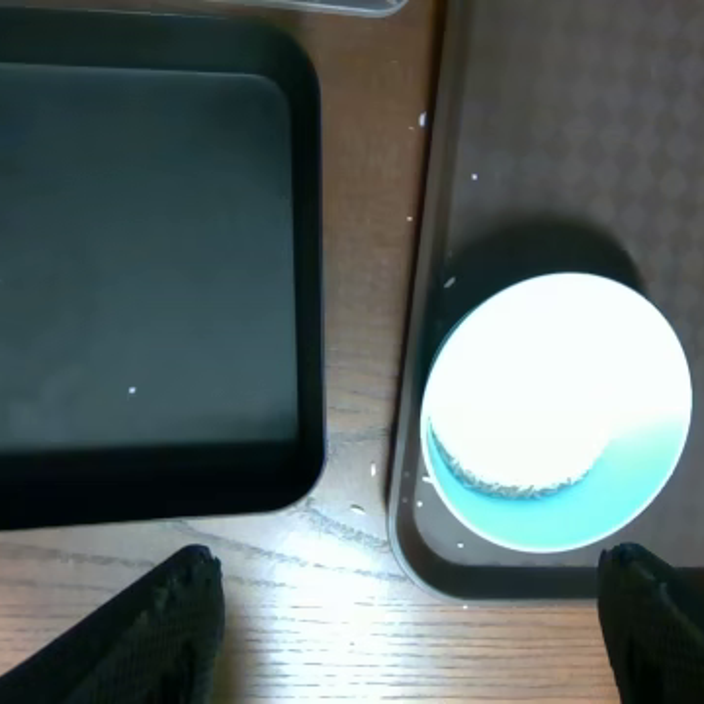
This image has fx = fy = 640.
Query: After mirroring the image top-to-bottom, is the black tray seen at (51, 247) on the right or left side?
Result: Left.
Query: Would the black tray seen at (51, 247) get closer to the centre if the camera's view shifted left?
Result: Yes.
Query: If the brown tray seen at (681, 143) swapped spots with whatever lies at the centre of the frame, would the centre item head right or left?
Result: Right.
